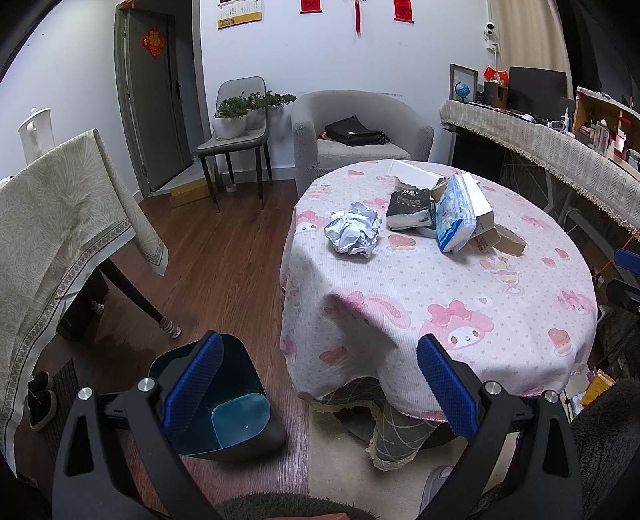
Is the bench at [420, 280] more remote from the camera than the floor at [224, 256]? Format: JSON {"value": false}
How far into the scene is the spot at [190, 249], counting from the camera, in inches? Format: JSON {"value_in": 45.6}
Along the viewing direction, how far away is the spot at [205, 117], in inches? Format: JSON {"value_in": 56.9}
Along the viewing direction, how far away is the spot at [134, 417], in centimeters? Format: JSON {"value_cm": 4.6}
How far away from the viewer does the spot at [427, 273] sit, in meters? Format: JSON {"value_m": 0.219}
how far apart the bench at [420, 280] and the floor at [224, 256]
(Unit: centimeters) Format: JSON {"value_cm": 103.6}
